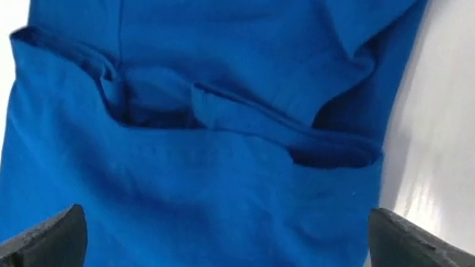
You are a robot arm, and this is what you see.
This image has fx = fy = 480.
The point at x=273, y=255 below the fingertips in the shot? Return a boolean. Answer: true
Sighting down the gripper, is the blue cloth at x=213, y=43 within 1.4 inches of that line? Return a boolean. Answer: true
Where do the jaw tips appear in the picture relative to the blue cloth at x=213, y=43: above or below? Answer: below
